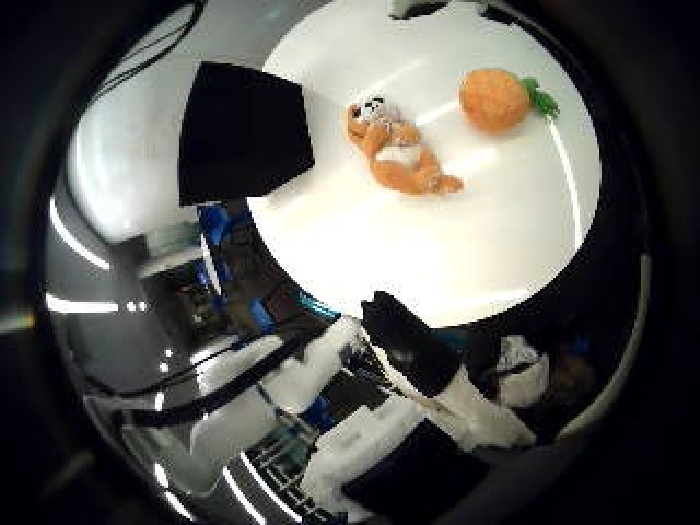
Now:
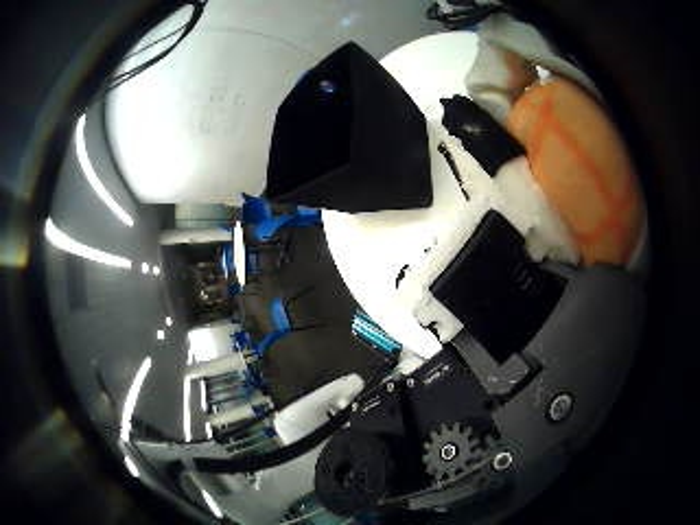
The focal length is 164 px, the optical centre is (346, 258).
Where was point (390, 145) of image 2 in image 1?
[228, 130]
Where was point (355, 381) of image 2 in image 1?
[275, 341]
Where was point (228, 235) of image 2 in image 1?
[200, 251]
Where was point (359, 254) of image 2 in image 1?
[278, 230]
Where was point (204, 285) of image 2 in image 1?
[194, 308]
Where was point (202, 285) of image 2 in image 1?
[192, 308]
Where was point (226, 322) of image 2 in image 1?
[224, 337]
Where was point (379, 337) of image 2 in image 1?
[323, 305]
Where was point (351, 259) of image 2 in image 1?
[274, 236]
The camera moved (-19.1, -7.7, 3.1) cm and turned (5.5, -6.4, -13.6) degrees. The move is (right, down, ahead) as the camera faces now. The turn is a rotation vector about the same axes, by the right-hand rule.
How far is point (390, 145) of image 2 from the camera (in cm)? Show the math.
Same point in image 1: (228, 130)
Lens distortion: too large to triangulate
Estimated depth ≈ 20.7 cm
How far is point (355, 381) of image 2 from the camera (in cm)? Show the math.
Same point in image 1: (275, 341)
Lens distortion: too large to triangulate
Estimated depth ≈ 30.8 cm
